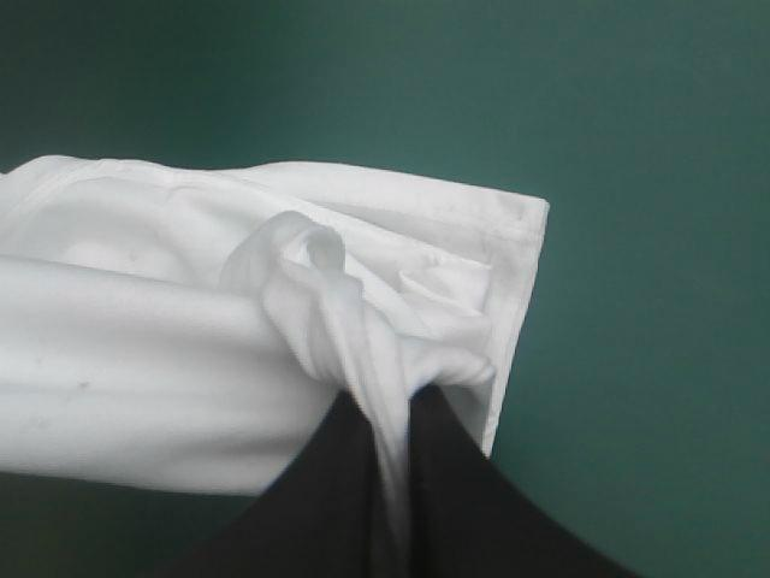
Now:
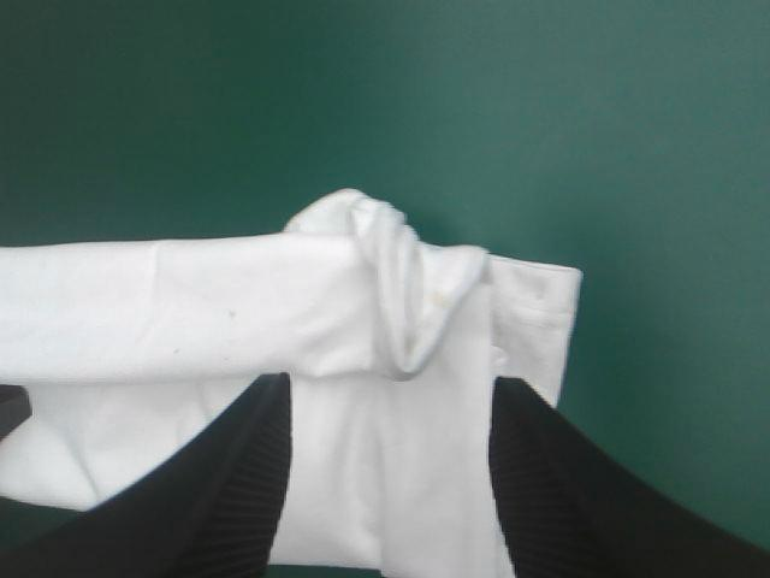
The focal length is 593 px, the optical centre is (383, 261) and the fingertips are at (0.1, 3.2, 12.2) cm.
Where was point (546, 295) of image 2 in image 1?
[524, 217]
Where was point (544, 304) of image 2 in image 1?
[522, 224]
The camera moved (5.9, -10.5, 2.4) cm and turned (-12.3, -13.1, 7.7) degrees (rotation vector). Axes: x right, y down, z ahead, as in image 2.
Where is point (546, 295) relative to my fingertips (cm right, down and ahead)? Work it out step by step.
Match in image 1: (524, 217)
Lens distortion: small
With the camera's turn undone = (524, 217) rotated by (12.3, 13.1, -7.7) degrees = (671, 43)
Parallax in y = 43 - 295 = -252 px
Pixels from centre = 43 - 261 = -218 px
Depth = (focal length * move down - pixels from centre * move ahead) / parallax = (593 * (-10.5) - (-218) * 2.4) / (-252) = (-6226.5 - (-523.2)) / (-252) = -5703.3 / (-252) = 22.6 cm
Right of the camera = (x - centre x) * depth / focal length = (546 - 383) * 22.6 / 593 = 6.2 cm
Down from the camera = (y - centre y) * depth / focal length = (295 - 261) * 22.6 / 593 = 1.3 cm
Offset = (right, down, depth) - fingertips = (6.2, 1.3, 22.6) - (0.1, 3.2, 12.2) = (6.1, -1.9, 10.4) cm
Is that point where the fingertips would close? no
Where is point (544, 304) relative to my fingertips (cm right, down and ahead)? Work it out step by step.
Match in image 1: (522, 224)
Lens distortion: small
With the camera's turn undone = (522, 224) rotated by (12.3, 13.1, -7.7) degrees = (669, 52)
Parallax in y = 52 - 304 = -252 px
Pixels from centre = 52 - 261 = -209 px
Depth = (focal length * move down - pixels from centre * move ahead) / parallax = (593 * (-10.5) - (-209) * 2.4) / (-252) = (-6226.5 - (-501.6)) / (-252) = -5724.9 / (-252) = 22.7 cm
Right of the camera = (x - centre x) * depth / focal length = (544 - 383) * 22.7 / 593 = 6.2 cm
Down from the camera = (y - centre y) * depth / focal length = (304 - 261) * 22.7 / 593 = 1.6 cm
Offset = (right, down, depth) - fingertips = (6.2, 1.6, 22.7) - (0.1, 3.2, 12.2) = (6.1, -1.6, 10.5) cm
Is that point where the fingertips would close? no
